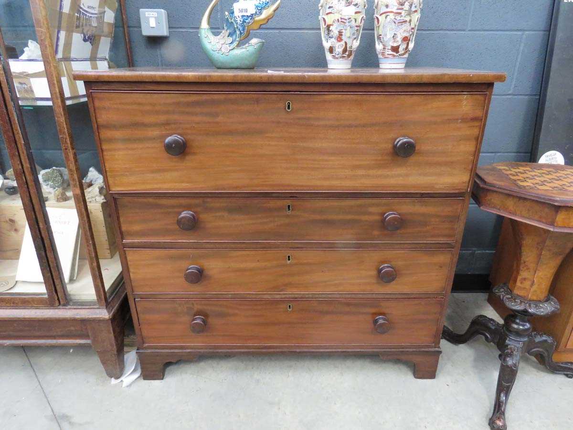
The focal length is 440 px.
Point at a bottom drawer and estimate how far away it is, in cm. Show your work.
Position in the image: (289, 321)
Endpoints: (140, 321), (436, 321)
Apparent size = 436 − 140 = 296 px
Actual size ≈ 97.3 cm
Depth = focal length × actual size / apparent size = 440 × 97.3 / 296 = 144.6 cm
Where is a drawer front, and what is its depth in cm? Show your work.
Position in the image: (289, 140)
Endpoints: (100, 140), (475, 140)
Apparent size = 475 − 100 = 375 px
Actual size ≈ 101.2 cm
Depth = focal length × actual size / apparent size = 440 × 101.2 / 375 = 118.7 cm
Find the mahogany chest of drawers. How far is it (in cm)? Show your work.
Position in the image: (288, 206)
Endpoints: (112, 206), (467, 206)
Apparent size = 467 − 112 = 355 px
Actual size ≈ 101.5 cm
Depth = focal length × actual size / apparent size = 440 × 101.5 / 355 = 125.8 cm
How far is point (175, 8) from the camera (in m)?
1.60
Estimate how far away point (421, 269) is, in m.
1.36
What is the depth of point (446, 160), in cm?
121.3
